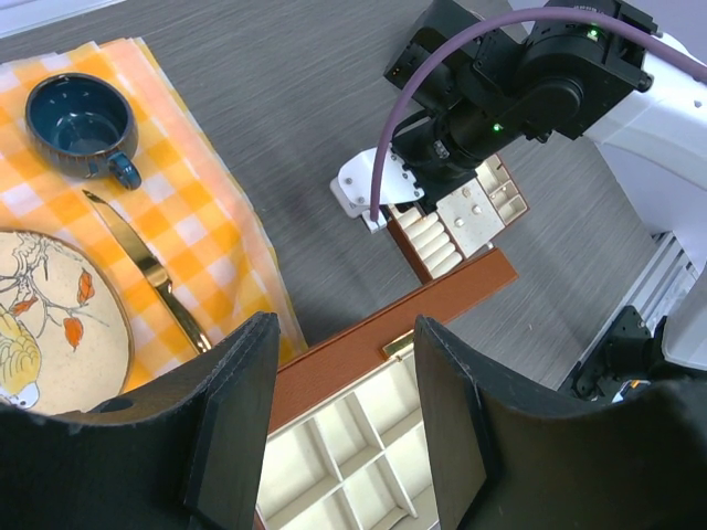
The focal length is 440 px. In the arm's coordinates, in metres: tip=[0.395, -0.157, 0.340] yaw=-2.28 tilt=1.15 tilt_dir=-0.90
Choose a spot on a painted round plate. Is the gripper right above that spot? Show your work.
Painted round plate: pixel (64, 330)
Going straight down, the gripper lands at: (222, 353)
Gap right in the image ≈ -0.136 m
Gap up in the image ≈ 0.016 m
Image right, in the arm's axes = (cos(yaw), sin(yaw)) = (cos(-2.28), sin(-2.28)) = (-0.651, -0.759)
Image up, in the arm's axes = (-sin(yaw), cos(yaw)) = (0.759, -0.651)
Move = gap right × image right + gap up × image up = -0.136 × (-0.651, -0.759) + 0.016 × (0.759, -0.651) = (0.101, 0.093) m
Goal = tip + move = (0.395, -0.157) + (0.101, 0.093) = (0.496, -0.064) m
Distance to move = √(0.101² + 0.093²) = 0.137 m
Lined up (within 0.02 m)? 0.137 ≥ 0.02, so no
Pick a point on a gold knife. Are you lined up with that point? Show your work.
Gold knife: pixel (134, 245)
Going straight down, the gripper lands at: (222, 353)
Gap right in the image ≈ -0.090 m
Gap up in the image ≈ 0.100 m
Image right, in the arm's axes = (cos(yaw), sin(yaw)) = (cos(-2.28), sin(-2.28)) = (-0.651, -0.759)
Image up, in the arm's axes = (-sin(yaw), cos(yaw)) = (0.759, -0.651)
Move = gap right × image right + gap up × image up = -0.090 × (-0.651, -0.759) + 0.100 × (0.759, -0.651) = (0.134, 0.003) m
Goal = tip + move = (0.395, -0.157) + (0.134, 0.003) = (0.529, -0.154) m
Distance to move = √(0.134² + 0.003²) = 0.134 m
Lined up (within 0.02 m)? 0.134 ≥ 0.02, so no
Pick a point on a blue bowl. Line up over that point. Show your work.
Blue bowl: pixel (82, 129)
Going straight down, the gripper lands at: (222, 353)
Gap right in the image ≈ -0.148 m
Gap up in the image ≈ 0.208 m
Image right, in the arm's axes = (cos(yaw), sin(yaw)) = (cos(-2.28), sin(-2.28)) = (-0.651, -0.759)
Image up, in the arm's axes = (-sin(yaw), cos(yaw)) = (0.759, -0.651)
Move = gap right × image right + gap up × image up = -0.148 × (-0.651, -0.759) + 0.208 × (0.759, -0.651) = (0.254, -0.023) m
Goal = tip + move = (0.395, -0.157) + (0.254, -0.023) = (0.649, -0.180) m
Distance to move = √(0.254² + (-0.023)²) = 0.255 m
Lined up before the move (within 0.02 m)? 0.255 ≥ 0.02, so no
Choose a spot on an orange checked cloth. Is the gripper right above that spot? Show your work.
Orange checked cloth: pixel (190, 210)
Going straight down, the gripper lands at: (222, 353)
Gap right in the image ≈ -0.042 m
Gap up in the image ≈ 0.143 m
Image right, in the arm's axes = (cos(yaw), sin(yaw)) = (cos(-2.28), sin(-2.28)) = (-0.651, -0.759)
Image up, in the arm's axes = (-sin(yaw), cos(yaw)) = (0.759, -0.651)
Move = gap right × image right + gap up × image up = -0.042 × (-0.651, -0.759) + 0.143 × (0.759, -0.651) = (0.136, -0.061) m
Goal = tip + move = (0.395, -0.157) + (0.136, -0.061) = (0.531, -0.218) m
Distance to move = √(0.136² + (-0.061)²) = 0.149 m
Lined up (within 0.02 m)? 0.149 ≥ 0.02, so no
